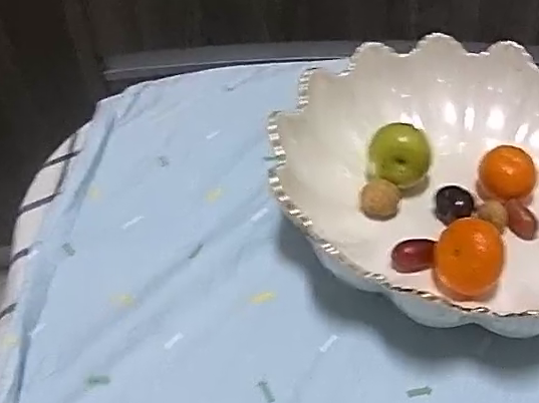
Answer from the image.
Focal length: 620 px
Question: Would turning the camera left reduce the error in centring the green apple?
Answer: No

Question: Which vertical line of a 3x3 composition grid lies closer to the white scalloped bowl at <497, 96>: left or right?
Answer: Right

